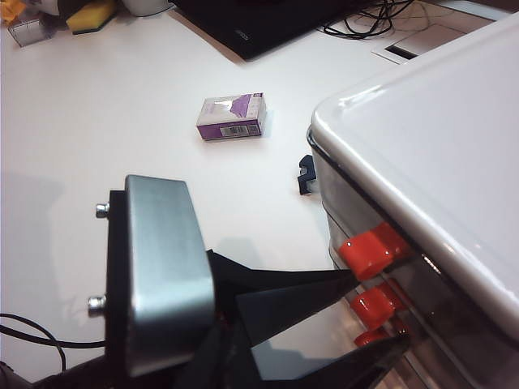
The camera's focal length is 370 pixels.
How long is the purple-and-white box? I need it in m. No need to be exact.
0.08 m

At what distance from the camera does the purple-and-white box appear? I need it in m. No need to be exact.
0.43 m

